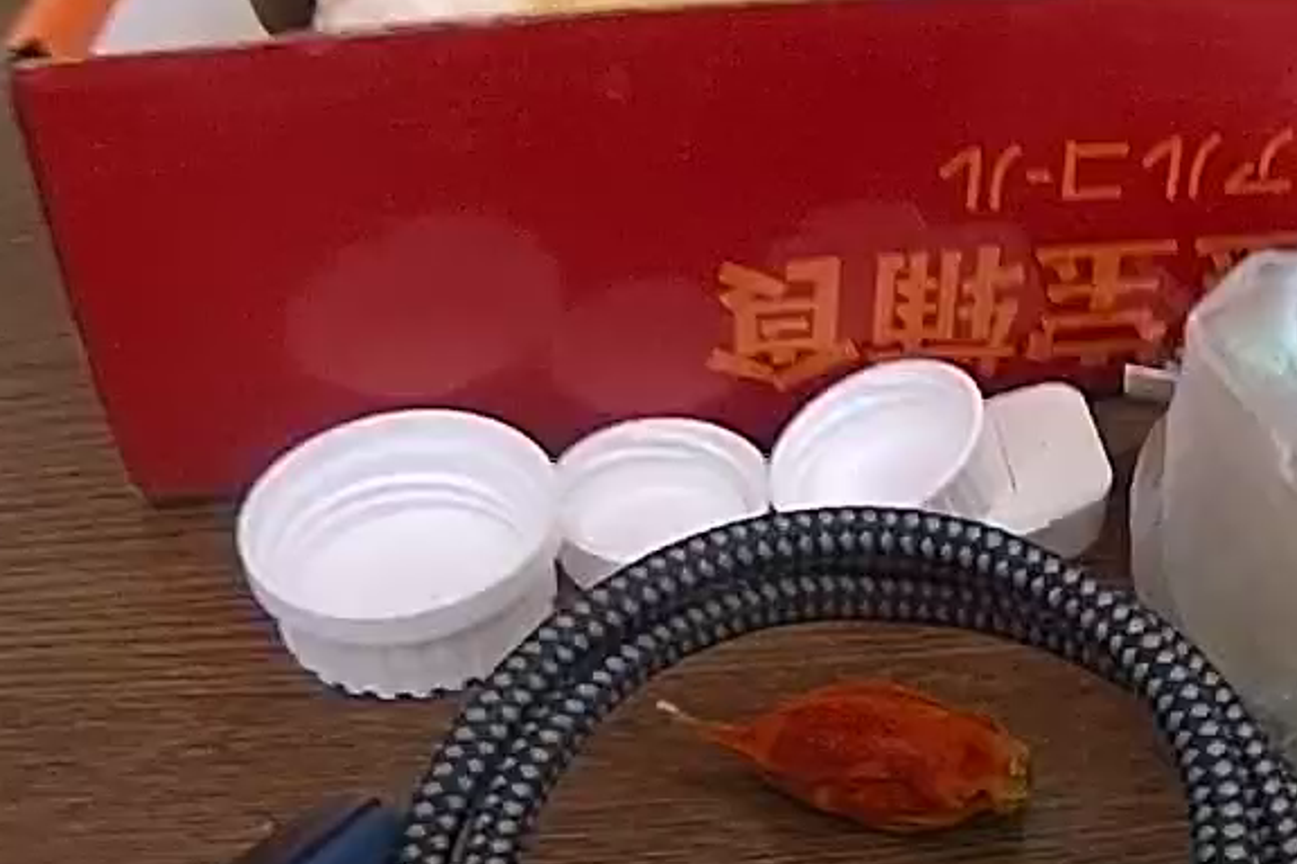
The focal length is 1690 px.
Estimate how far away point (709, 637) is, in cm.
16.5
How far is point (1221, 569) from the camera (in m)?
0.17
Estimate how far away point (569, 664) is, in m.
0.16
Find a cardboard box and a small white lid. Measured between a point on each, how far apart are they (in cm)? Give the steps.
Cardboard box: pixel (567, 224), depth ~ 21.0 cm
Small white lid: pixel (880, 436), depth ~ 22.0 cm
Difference in the image plane ~ 4.8 cm
Depth difference = 22.0 - 21.0 = 1.0 cm
Distance = sqrt(difference in the image plane**2 + depth difference**2) = sqrt(4.8**2 + 1.0**2) = 4.9 cm
